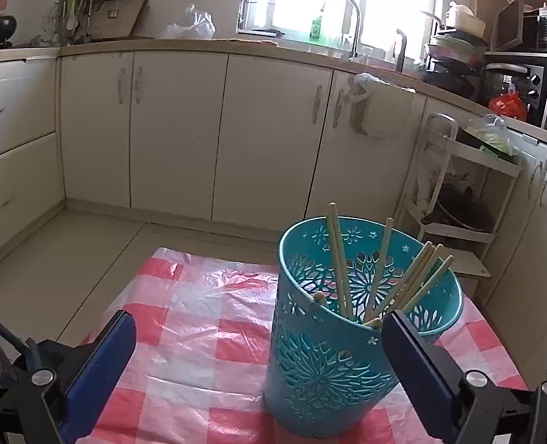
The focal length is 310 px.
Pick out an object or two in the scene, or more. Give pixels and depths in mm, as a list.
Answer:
- turquoise basket (339, 352): 155 mm
- checked tablecloth (184, 382): 245 mm

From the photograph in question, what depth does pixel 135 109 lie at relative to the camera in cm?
104.8

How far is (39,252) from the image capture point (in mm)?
957

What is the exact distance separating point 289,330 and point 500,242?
1167mm

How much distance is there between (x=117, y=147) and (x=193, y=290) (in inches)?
39.91

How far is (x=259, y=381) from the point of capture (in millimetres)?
265

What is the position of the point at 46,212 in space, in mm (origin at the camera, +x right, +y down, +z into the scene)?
(-1013, -49, 1103)

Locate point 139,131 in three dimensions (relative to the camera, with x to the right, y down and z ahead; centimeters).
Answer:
(-52.0, -35.7, 109.1)

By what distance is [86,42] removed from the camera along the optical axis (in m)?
1.20

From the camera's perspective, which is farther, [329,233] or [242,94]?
[242,94]

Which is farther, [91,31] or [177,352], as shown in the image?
[91,31]

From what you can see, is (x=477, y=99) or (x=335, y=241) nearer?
(x=335, y=241)

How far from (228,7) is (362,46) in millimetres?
742

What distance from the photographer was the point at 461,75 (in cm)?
122.8

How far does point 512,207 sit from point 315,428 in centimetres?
113.1

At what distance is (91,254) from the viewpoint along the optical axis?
1028 mm

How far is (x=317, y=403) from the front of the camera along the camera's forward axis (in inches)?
7.34

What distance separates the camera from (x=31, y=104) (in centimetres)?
85.6
